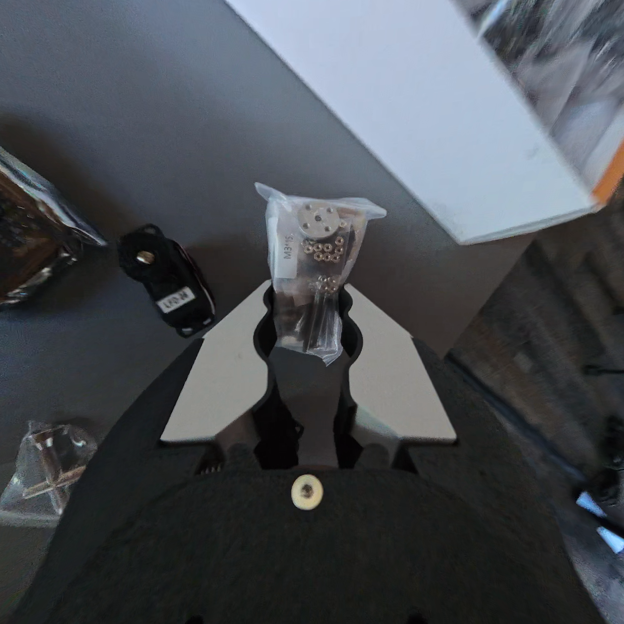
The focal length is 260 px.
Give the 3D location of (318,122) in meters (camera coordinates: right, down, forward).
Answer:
(0.004, -0.130, 0.179)

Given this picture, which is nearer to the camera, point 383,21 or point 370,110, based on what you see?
point 383,21

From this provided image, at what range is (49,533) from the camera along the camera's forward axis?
0.465ft

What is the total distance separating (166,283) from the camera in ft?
0.391

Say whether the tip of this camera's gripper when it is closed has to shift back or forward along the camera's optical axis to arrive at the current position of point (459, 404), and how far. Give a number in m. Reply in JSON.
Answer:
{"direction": "back", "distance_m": 0.082}

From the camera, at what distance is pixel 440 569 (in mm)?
41

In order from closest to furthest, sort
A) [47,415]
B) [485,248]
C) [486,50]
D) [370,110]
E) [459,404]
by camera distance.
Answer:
[459,404]
[486,50]
[47,415]
[370,110]
[485,248]

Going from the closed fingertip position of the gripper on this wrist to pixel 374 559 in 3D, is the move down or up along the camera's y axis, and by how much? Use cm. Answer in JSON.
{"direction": "down", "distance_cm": 5.4}

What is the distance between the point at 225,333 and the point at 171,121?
14.2 centimetres

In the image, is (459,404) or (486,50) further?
(486,50)

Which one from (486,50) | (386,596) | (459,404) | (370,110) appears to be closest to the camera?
(386,596)

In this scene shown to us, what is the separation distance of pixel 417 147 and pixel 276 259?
0.404ft

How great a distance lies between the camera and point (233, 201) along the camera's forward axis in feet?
0.543

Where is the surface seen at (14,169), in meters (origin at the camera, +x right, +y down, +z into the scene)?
(-0.140, -0.067, 0.123)

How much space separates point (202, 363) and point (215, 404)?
0.018 metres

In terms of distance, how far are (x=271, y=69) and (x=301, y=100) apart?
25 mm

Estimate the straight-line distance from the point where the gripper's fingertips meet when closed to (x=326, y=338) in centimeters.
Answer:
3.3

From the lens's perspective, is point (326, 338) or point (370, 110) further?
point (370, 110)

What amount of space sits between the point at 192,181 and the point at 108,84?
2.49 inches

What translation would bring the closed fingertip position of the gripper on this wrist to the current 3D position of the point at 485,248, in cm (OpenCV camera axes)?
(15.0, -4.0, 7.3)

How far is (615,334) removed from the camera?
4.892 ft

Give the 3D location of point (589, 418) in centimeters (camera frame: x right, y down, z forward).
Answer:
(153.4, 58.8, 144.6)

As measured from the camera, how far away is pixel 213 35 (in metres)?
0.159

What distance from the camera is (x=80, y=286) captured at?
0.470 ft

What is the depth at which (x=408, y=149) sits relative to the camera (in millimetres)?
171

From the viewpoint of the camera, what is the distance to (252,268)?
0.170 meters

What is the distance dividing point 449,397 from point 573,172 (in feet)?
0.462
